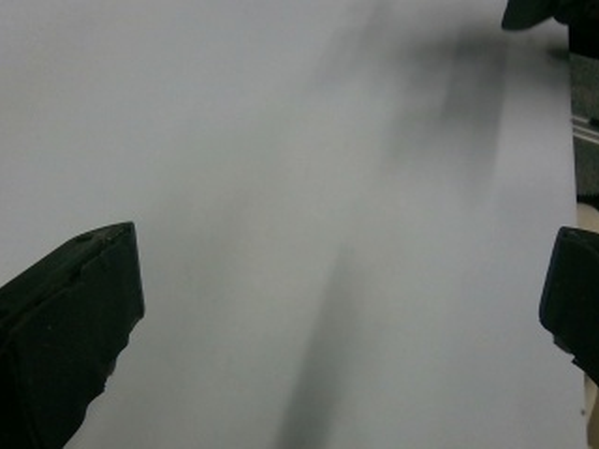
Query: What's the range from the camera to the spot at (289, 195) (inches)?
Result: The spot at (289, 195) is at a depth of 9.1 in.
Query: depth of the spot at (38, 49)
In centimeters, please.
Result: The spot at (38, 49) sits 27.2 cm from the camera.
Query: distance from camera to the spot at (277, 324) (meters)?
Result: The spot at (277, 324) has a depth from the camera of 0.194 m.
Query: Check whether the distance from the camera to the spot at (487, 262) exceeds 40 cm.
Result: nope
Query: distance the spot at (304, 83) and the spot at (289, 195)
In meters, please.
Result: Between the spot at (304, 83) and the spot at (289, 195), the distance is 0.095 m.
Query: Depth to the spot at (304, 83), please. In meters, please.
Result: The distance between the lens and the spot at (304, 83) is 0.280 m.
